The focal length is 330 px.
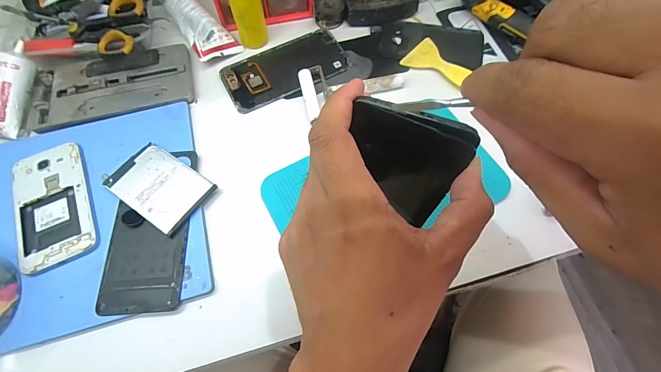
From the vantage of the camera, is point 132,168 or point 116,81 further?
point 116,81

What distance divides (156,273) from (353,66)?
1.023 feet

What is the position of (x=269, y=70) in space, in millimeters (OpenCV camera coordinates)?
(-74, -140, 399)

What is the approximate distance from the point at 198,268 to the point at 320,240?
0.609 feet

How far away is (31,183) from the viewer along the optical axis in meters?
0.325

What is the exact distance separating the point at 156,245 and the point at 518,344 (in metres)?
0.461

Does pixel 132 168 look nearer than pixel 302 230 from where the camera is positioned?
No

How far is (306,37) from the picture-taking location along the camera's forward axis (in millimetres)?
422

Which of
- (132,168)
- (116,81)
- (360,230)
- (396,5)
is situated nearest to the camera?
(360,230)

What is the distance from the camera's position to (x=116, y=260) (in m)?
0.303

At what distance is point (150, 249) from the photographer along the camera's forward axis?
0.305 meters

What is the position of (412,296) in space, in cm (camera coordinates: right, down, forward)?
(4.0, 5.4, 16.0)

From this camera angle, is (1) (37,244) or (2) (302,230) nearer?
(2) (302,230)

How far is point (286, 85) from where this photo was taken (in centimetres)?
39.2

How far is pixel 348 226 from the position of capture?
0.155 meters

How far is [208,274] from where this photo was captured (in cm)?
30.0

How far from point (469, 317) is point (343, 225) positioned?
43.9 centimetres

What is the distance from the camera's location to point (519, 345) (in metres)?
0.437

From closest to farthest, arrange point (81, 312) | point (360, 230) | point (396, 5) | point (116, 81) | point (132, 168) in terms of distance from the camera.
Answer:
1. point (360, 230)
2. point (81, 312)
3. point (132, 168)
4. point (116, 81)
5. point (396, 5)

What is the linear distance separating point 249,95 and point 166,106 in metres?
0.093

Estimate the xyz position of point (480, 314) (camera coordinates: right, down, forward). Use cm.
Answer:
(22.2, 19.0, 48.6)

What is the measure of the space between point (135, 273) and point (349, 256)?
0.777 feet

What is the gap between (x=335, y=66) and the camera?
1.332 feet
